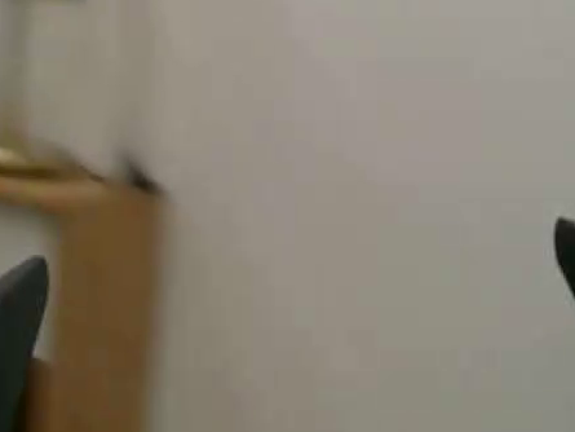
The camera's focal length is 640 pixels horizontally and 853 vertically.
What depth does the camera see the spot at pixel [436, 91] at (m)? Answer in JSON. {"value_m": 0.994}
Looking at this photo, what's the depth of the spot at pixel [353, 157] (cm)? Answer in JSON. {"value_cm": 103.3}
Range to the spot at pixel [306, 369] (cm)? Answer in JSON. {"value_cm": 107.3}
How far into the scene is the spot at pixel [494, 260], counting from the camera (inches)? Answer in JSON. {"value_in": 38.8}
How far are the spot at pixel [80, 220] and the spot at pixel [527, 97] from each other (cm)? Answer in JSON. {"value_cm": 65.9}
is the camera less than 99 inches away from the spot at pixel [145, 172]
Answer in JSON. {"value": true}
